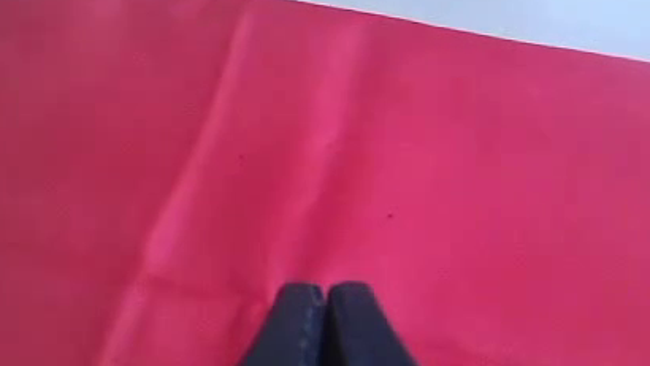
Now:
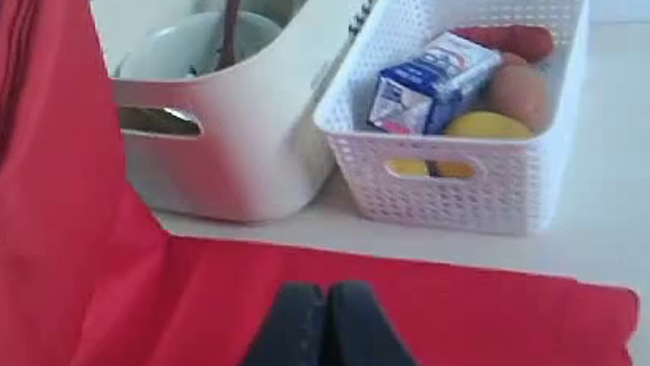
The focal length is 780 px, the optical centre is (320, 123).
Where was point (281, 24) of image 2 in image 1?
out of view
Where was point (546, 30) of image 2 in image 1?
out of view
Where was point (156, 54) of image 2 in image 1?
out of view
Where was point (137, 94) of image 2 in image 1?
out of view
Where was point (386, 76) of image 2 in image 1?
out of view
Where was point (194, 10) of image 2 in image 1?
out of view
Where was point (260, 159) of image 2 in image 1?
out of view
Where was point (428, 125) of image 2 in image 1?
out of view
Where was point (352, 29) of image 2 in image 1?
out of view
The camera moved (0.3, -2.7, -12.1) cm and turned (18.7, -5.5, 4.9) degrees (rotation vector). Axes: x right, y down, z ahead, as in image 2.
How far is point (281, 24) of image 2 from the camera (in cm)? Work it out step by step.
In image 1: out of view, so can't triangulate
Depth ≈ 71.2 cm
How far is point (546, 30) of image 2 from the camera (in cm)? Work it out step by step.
In image 1: out of view, so can't triangulate
Depth ≈ 59.8 cm
